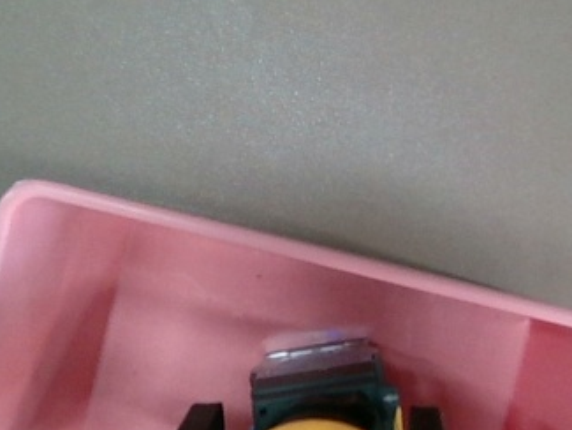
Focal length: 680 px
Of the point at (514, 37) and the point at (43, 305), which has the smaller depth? The point at (43, 305)
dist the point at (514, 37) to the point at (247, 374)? Roughly 5.2 in
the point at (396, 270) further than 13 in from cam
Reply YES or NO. NO
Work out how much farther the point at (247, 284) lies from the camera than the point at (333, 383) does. Roughly 1.2 in
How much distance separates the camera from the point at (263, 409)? Roughly 7.0 in
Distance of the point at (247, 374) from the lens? Roughly 8.3 in
